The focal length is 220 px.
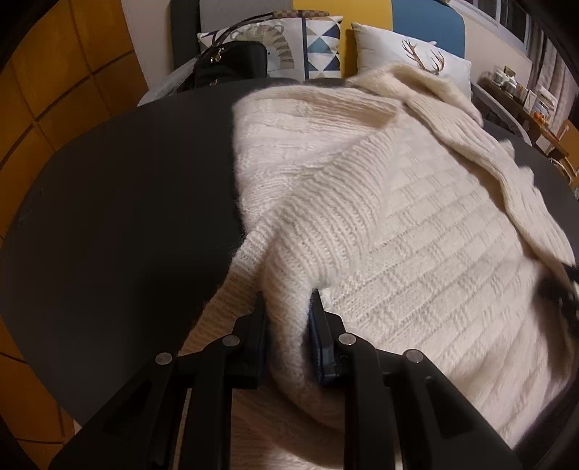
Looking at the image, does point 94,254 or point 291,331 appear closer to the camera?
point 291,331

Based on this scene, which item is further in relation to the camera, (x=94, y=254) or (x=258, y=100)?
(x=258, y=100)

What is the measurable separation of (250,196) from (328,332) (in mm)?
114

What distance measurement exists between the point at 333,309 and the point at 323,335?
0.035 m

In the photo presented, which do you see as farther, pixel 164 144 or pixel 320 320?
pixel 164 144

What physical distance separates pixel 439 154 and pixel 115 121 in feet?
1.842

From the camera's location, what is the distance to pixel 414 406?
0.141 feet

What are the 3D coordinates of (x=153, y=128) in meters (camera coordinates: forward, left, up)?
(0.253, 0.193, 0.167)

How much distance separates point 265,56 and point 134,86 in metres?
0.896

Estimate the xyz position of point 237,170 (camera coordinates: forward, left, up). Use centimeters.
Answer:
(17.8, 4.1, 6.1)

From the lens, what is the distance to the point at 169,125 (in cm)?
24.8

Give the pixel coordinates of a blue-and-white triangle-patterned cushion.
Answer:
(323, 47)

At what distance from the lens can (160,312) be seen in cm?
12.1

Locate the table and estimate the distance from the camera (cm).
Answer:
[126,216], 16.8 cm

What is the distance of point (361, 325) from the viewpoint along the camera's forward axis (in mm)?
108

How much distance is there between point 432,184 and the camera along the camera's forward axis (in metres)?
0.161

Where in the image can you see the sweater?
[415, 231]

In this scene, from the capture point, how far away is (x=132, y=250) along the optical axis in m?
0.149

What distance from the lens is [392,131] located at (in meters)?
0.192

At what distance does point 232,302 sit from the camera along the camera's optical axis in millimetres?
119
